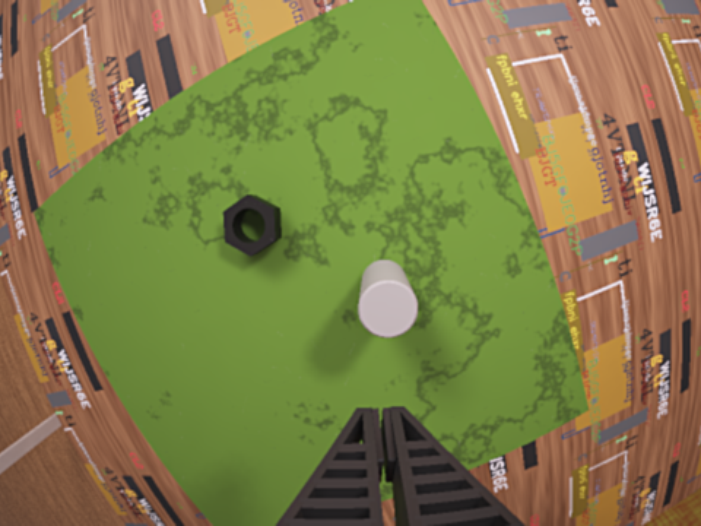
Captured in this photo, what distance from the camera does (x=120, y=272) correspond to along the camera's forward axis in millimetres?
296

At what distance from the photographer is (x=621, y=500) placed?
0.311 m

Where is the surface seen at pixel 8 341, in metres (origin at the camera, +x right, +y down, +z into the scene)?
(-1.630, 0.373, 1.269)

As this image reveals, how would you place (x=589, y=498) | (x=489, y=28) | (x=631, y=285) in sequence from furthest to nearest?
(x=589, y=498) > (x=631, y=285) > (x=489, y=28)

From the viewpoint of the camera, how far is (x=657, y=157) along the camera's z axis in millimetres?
254

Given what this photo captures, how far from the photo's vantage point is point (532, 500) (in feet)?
1.027

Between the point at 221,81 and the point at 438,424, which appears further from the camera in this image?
the point at 438,424

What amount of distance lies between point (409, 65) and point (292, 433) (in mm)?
317

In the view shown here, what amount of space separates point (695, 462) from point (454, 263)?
1.484ft

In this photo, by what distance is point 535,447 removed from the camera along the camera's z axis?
302mm

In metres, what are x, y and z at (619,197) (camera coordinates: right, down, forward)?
(0.227, -0.055, 0.263)

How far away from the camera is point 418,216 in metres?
0.275

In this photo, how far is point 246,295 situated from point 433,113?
0.200 meters

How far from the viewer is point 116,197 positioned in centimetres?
28.6

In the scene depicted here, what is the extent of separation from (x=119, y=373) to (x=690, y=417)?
0.622m

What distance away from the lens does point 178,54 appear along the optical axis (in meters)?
0.264

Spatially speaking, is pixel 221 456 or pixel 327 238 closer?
pixel 327 238
